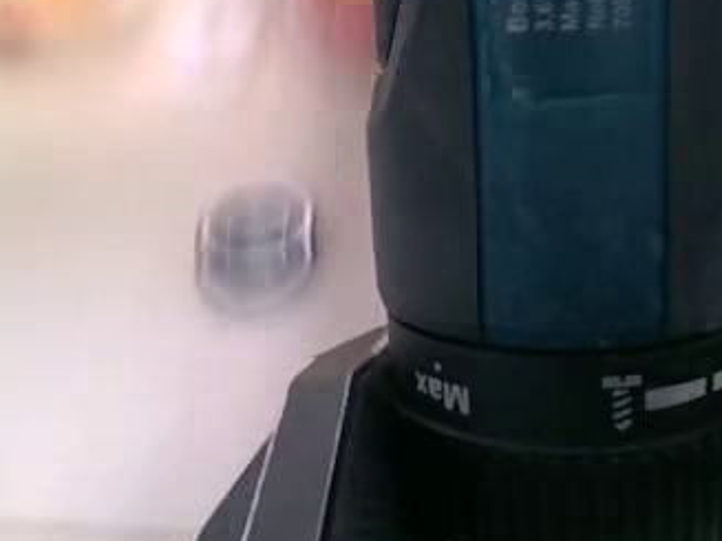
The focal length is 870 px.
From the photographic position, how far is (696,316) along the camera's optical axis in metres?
0.068

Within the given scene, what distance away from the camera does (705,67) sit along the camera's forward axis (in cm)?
6.3

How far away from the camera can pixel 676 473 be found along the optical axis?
7.2cm

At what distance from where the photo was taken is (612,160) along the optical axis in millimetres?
64

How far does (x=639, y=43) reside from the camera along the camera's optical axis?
6.2cm

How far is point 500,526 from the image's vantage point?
75 millimetres

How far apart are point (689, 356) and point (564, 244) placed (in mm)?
15

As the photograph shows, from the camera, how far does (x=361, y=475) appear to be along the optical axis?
0.072 meters

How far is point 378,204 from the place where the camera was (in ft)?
0.249

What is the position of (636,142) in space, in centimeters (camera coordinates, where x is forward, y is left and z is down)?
(6.3, -2.1, -1.0)

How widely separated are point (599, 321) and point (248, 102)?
311 millimetres

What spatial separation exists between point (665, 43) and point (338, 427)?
0.040 meters

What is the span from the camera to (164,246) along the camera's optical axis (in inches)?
12.23

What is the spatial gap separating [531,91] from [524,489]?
0.033 metres

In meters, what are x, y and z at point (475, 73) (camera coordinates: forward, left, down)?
(0.065, -0.009, -0.015)

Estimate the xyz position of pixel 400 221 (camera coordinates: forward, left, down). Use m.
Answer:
(0.073, -0.003, -0.004)
